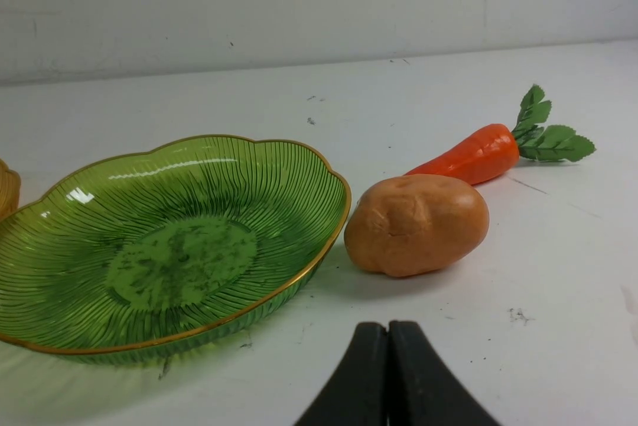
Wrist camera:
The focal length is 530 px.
If this photo were flipped upside down, would the potato appear above the carrot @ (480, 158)?
Yes

Is the carrot's pixel x-coordinate greater than half the image width?
Yes

